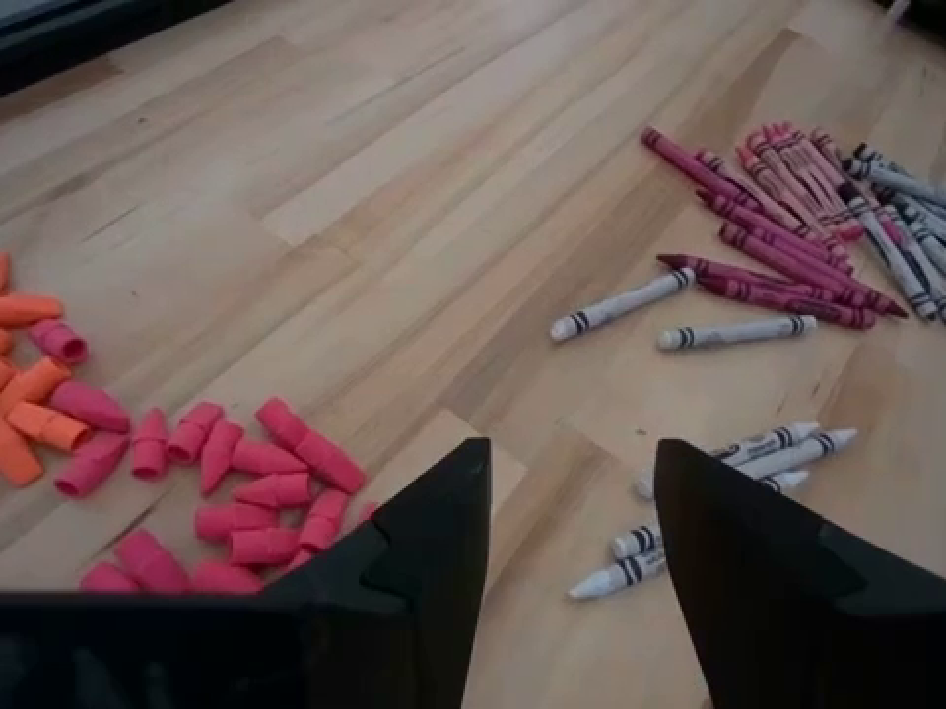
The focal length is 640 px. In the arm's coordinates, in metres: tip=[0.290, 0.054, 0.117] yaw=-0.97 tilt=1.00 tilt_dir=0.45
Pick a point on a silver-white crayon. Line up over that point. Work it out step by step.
Silver-white crayon: pixel (609, 308)
Spot straight below the gripper: (468, 638)
Gap right in the image ≈ 0.054 m
Gap up in the image ≈ 0.137 m
Image right, in the arm's axes = (cos(yaw), sin(yaw)) = (cos(-0.97), sin(-0.97)) = (0.565, -0.825)
Image up, in the arm's axes = (-sin(yaw), cos(yaw)) = (0.825, 0.565)
Move = gap right × image right + gap up × image up = 0.054 × (0.565, -0.825) + 0.137 × (0.825, 0.565) = (0.144, 0.033) m
Target = tip + move = (0.290, 0.054) + (0.144, 0.033) = (0.434, 0.087) m
Length of the move = √(0.144² + 0.033²) = 0.148 m
Already lined up (within 0.02 m)? 0.148 ≥ 0.02, so no
